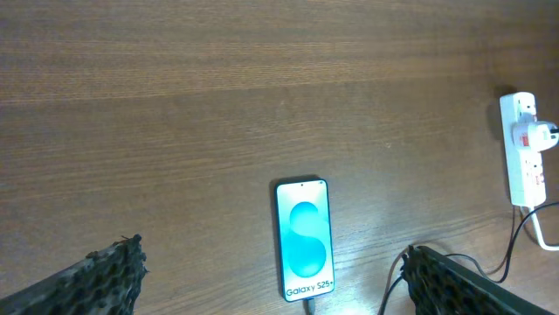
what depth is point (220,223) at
~0.355 m
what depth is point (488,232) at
~0.503 m
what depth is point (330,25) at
~0.414 m
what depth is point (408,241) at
~0.445 m
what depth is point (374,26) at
~0.438 m
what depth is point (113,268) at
~0.084 m
